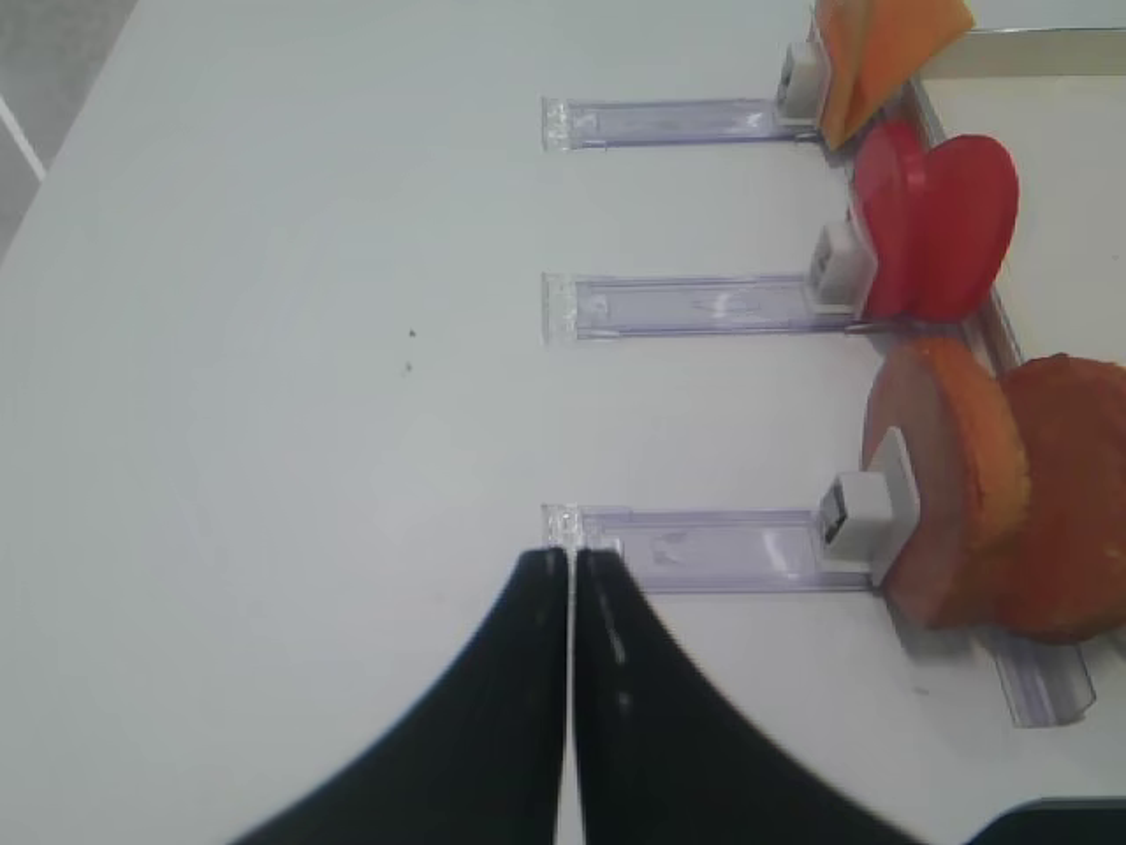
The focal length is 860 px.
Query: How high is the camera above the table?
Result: 31.4 cm
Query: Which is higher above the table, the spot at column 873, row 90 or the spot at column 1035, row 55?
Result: the spot at column 873, row 90
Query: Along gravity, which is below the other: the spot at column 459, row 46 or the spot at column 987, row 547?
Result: the spot at column 459, row 46
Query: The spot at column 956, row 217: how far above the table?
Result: 6.9 cm
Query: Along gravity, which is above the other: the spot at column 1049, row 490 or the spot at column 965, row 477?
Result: the spot at column 965, row 477
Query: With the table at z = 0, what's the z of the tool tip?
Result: 20.0 cm
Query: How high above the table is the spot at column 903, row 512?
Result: 5.0 cm
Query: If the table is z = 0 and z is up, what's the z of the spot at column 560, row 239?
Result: 0.0 cm
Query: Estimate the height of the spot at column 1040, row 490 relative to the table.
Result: 5.6 cm
